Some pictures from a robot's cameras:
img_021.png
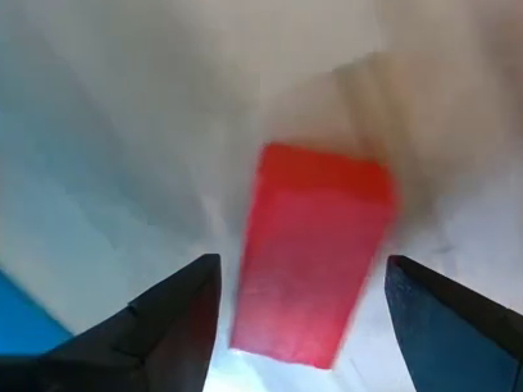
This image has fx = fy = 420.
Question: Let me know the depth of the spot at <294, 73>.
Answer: Around 87 mm

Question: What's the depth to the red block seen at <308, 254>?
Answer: Around 93 mm

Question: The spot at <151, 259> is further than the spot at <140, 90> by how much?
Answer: Around 29 mm

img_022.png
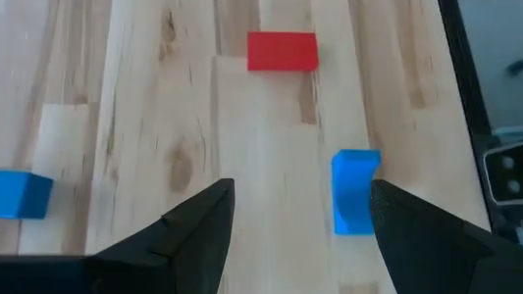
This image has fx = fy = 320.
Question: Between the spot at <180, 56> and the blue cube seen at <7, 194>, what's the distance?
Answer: Around 155 mm

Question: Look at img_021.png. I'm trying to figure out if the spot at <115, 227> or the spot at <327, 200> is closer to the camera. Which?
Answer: The spot at <327, 200>

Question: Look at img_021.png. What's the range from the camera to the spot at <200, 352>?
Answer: Around 86 mm

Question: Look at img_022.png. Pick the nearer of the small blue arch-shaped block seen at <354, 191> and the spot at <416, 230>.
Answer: The spot at <416, 230>

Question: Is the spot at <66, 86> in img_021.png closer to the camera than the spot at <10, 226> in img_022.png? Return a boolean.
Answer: True

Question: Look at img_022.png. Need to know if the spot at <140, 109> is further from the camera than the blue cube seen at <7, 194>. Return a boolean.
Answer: True

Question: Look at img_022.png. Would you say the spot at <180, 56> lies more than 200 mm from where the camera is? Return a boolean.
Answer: True

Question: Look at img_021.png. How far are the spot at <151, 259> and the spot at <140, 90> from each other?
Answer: Around 51 mm

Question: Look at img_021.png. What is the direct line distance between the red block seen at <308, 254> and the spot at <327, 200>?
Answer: Around 15 mm

